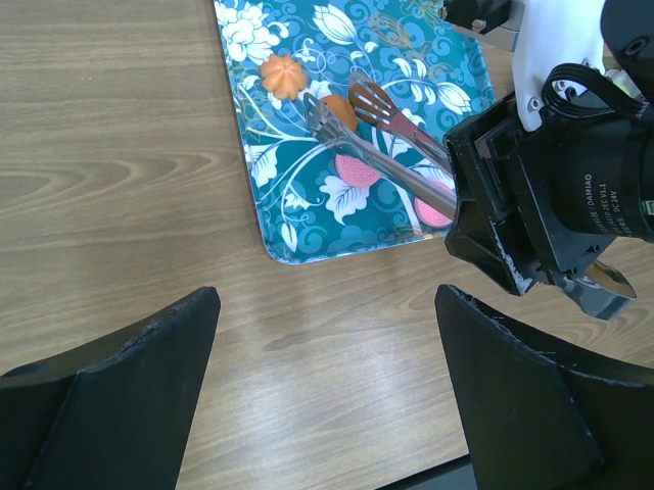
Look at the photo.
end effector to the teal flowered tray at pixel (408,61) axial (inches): 12.5
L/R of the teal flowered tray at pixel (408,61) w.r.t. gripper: right
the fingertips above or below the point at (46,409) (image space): above
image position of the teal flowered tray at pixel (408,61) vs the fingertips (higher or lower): higher
